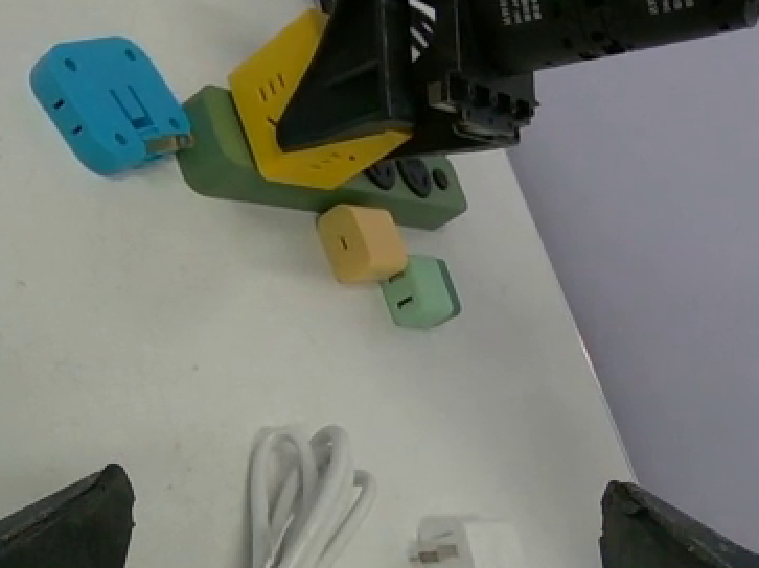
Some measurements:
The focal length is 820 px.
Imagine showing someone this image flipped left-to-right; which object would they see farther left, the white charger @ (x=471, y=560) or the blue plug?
the white charger
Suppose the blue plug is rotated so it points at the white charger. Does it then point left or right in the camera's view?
right
